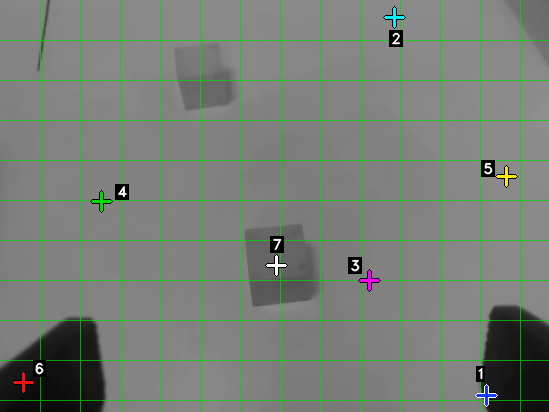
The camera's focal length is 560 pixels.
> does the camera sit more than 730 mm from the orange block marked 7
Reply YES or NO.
NO.
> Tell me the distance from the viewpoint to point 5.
About 451 mm.
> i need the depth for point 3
About 392 mm.
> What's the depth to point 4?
About 434 mm.
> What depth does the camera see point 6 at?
About 90 mm.
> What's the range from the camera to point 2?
About 581 mm.
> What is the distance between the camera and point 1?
About 119 mm.
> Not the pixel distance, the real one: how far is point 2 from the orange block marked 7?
About 345 mm.
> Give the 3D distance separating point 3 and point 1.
About 275 mm.
